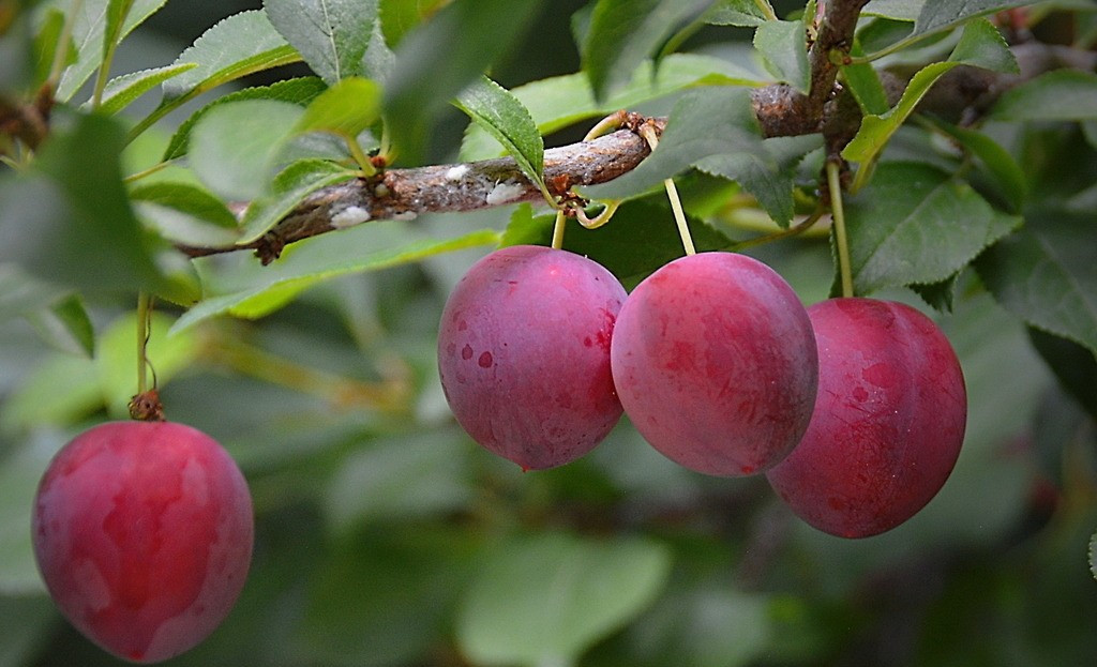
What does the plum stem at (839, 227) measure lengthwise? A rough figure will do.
The longest side of the plum stem at (839, 227) is approximately 2cm.

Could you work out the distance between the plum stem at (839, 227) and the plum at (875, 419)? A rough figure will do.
The estimated distance from the plum at (875, 419) to the plum stem at (839, 227) is 4cm.

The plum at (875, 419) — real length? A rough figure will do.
At its longest, the plum at (875, 419) measures roughly 4cm.

